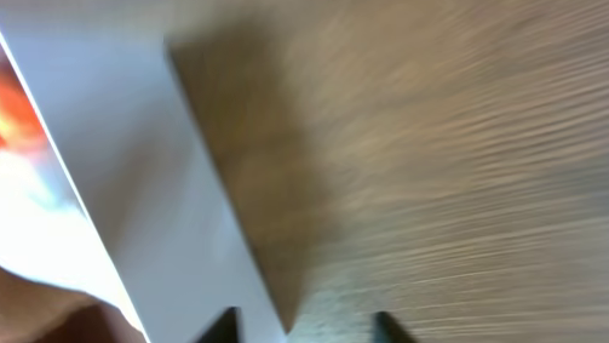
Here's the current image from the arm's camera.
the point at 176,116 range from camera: 0.214 meters
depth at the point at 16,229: 0.188 meters
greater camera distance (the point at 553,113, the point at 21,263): the point at 21,263
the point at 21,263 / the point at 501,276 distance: 0.241 meters
